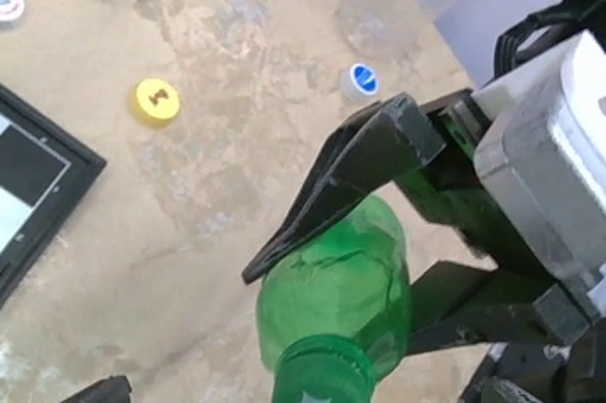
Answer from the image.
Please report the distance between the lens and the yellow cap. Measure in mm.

423 millimetres.

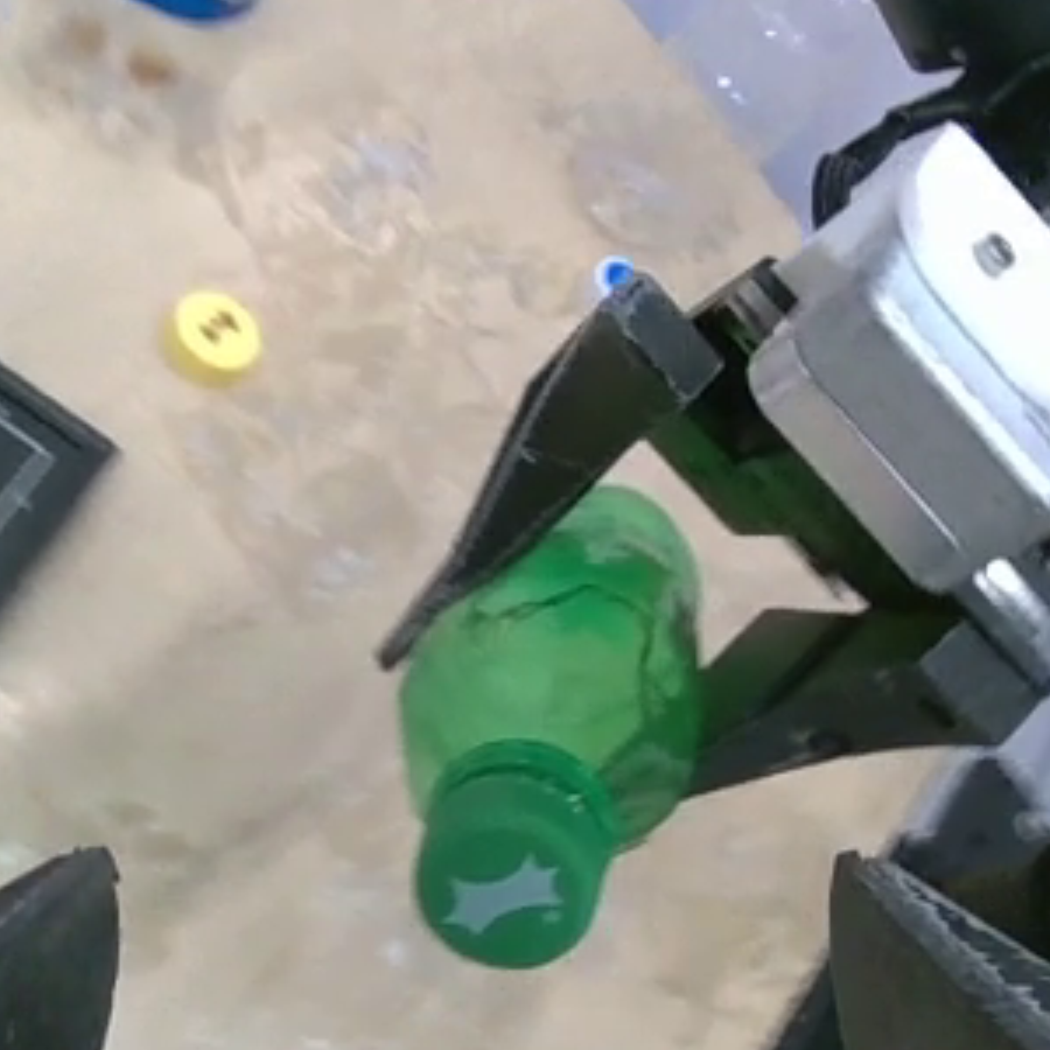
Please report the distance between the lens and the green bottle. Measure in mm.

241 millimetres.

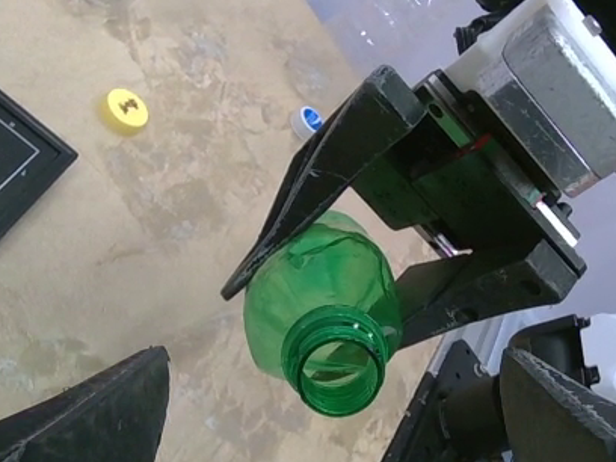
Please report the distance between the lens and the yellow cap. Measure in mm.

387 millimetres.

